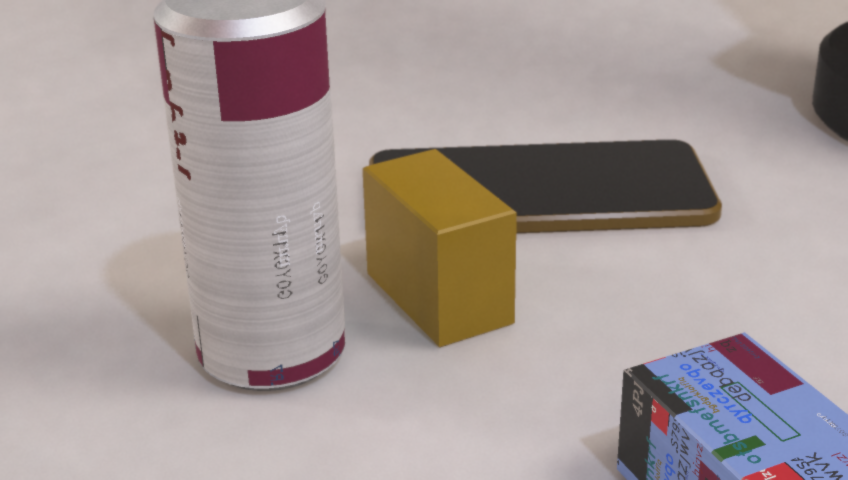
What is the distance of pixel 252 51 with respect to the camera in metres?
0.386

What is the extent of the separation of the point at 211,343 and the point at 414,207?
8.5 cm

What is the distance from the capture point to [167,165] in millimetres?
606

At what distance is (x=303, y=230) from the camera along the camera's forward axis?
1.386ft

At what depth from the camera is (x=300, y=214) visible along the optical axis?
16.50 inches

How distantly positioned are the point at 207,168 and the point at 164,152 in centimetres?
21.9

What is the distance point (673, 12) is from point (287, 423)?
43.2 cm

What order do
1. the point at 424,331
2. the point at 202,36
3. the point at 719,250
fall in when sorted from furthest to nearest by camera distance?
the point at 719,250 > the point at 424,331 > the point at 202,36

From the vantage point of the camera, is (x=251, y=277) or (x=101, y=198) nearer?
(x=251, y=277)

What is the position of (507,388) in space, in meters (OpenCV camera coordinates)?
(0.029, 0.051, 0.450)

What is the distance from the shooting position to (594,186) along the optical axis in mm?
561

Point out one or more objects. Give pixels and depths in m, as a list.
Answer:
- block (440,246): 0.451 m

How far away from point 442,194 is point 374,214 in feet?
0.113

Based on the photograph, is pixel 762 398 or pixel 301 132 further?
pixel 301 132

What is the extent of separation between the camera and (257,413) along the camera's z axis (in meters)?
0.440

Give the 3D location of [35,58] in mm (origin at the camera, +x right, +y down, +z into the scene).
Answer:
(-215, -100, 726)

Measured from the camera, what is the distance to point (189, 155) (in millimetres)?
409

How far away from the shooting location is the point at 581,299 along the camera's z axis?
49.8 centimetres
